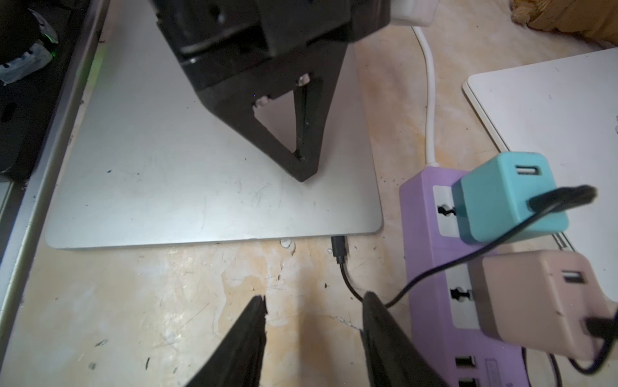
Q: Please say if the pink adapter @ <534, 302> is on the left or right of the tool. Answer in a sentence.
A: Pretty sure it's right.
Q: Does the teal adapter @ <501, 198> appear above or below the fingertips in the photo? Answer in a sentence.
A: In the photo, the teal adapter @ <501, 198> is above the fingertips.
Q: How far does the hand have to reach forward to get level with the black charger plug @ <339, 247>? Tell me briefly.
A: Around 2.3 in forward.
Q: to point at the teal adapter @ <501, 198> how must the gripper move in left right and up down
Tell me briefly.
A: Just 4.0 in right and 1.3 in up.
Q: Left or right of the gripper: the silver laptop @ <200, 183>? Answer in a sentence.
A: Pretty sure it's left.
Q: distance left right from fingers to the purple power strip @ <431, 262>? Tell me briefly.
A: About 3.1 in right.
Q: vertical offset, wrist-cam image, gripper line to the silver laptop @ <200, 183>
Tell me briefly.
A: 0.9 in up relative to the gripper axis.
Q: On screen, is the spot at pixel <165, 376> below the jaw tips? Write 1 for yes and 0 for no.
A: 1.
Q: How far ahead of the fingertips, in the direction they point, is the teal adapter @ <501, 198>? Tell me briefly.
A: 1.6 in in the pointing direction.
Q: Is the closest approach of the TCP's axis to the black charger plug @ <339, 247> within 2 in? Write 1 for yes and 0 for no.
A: 1
